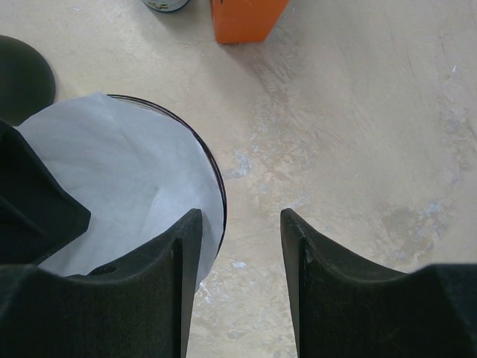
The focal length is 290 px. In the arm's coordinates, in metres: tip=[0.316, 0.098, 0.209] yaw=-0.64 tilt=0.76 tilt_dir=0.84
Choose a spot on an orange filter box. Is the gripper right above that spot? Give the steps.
Orange filter box: pixel (241, 20)
Going straight down, the gripper lands at: (228, 172)
Error right in the image ~ 0.011 m
Error up in the image ~ 0.145 m
Image right, in the arm's axes = (cos(yaw), sin(yaw)) = (cos(-0.64), sin(-0.64)) = (0.802, -0.597)
Image up, in the arm's axes = (-sin(yaw), cos(yaw)) = (0.597, 0.802)
Move = error right * image right + error up * image up = 0.011 * (0.802, -0.597) + 0.145 * (0.597, 0.802) = (0.095, 0.110) m
New position = tip + move = (0.316, 0.098) + (0.095, 0.110) = (0.411, 0.208) m
Length of the move = sqrt(0.095**2 + 0.110**2) = 0.145 m
Lined up (within 0.02 m)? 0.145 >= 0.02, so no
